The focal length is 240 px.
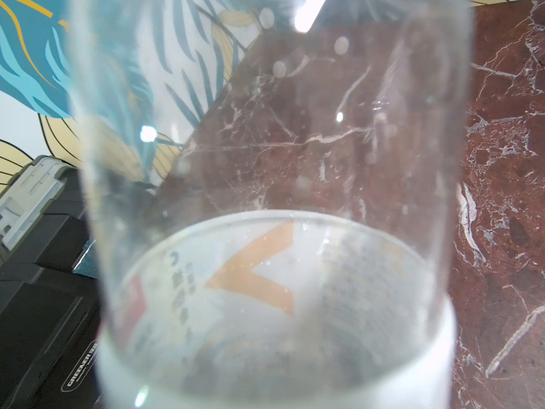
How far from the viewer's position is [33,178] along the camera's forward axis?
326 mm

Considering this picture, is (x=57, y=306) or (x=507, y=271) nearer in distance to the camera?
(x=507, y=271)

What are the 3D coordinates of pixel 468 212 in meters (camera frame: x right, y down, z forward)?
(0.226, 0.008, 0.267)

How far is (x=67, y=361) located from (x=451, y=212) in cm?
48.5

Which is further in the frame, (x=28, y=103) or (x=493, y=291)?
(x=28, y=103)

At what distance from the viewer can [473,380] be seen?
0.210 metres

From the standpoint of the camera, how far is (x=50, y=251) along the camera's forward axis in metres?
0.270

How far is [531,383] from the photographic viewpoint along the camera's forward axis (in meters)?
0.195

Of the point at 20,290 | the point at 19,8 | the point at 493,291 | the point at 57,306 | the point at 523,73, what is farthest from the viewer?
the point at 19,8

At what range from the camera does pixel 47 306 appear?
275 mm

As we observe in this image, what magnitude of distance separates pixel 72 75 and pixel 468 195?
596mm

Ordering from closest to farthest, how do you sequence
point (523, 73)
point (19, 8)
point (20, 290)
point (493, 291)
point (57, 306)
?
point (493, 291)
point (20, 290)
point (57, 306)
point (523, 73)
point (19, 8)

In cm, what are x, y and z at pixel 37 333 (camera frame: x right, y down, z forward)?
(-25.2, 12.9, 27.4)

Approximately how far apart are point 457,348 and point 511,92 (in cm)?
31.5

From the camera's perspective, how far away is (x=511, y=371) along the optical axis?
20.3 cm

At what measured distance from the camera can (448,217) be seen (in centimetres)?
27.6

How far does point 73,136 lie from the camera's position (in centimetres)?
43.2

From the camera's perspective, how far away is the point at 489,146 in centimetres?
28.8

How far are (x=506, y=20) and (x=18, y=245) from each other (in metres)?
0.712

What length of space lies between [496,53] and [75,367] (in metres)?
0.702

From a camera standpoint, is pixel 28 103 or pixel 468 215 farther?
pixel 28 103

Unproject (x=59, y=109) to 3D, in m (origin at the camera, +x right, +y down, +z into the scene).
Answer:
(-0.348, -0.146, 0.411)

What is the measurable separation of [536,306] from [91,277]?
0.462 metres
